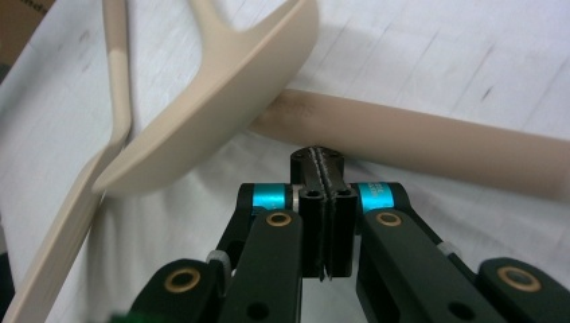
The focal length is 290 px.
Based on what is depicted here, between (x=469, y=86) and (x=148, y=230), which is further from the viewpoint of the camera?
(x=148, y=230)

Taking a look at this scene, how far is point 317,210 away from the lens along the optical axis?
0.247 ft

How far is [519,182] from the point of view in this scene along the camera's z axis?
3.17 inches

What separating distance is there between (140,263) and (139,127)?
0.087m

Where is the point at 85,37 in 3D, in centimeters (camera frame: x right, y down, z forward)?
(-20.5, -12.7, 29.7)

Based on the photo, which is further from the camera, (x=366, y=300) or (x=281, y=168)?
(x=281, y=168)

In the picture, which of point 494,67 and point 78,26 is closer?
point 494,67

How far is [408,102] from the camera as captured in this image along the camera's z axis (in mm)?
105

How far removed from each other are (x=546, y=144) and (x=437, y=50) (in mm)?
47

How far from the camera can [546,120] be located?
0.083 meters

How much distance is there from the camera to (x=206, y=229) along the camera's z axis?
0.134 metres

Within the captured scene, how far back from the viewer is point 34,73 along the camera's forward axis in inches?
13.53

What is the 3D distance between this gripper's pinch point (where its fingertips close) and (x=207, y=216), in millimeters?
54

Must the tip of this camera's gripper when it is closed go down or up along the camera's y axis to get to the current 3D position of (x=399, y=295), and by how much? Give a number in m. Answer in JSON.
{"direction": "down", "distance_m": 0.018}

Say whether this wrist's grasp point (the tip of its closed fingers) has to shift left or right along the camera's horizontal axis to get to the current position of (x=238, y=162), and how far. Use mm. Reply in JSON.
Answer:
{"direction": "left", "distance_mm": 31}

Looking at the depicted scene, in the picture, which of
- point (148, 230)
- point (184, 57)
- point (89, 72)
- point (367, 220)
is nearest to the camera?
point (367, 220)

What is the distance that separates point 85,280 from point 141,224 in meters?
0.052

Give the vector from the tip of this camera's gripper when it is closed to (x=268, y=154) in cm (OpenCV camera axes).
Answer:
(-1.6, -0.9, 1.8)

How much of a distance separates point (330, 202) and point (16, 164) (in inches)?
13.14

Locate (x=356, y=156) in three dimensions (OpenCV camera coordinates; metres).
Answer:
(0.023, -0.001, 0.092)

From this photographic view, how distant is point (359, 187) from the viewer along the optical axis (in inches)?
3.22

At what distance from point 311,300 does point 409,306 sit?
0.055 m

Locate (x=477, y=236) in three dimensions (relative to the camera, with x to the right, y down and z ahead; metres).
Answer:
(0.055, 0.022, 0.083)

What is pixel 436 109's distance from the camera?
0.100m

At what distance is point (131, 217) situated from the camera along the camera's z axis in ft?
0.538

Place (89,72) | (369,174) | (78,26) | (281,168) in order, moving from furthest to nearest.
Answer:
1. (78,26)
2. (89,72)
3. (281,168)
4. (369,174)

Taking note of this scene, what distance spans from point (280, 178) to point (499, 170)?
0.071 meters
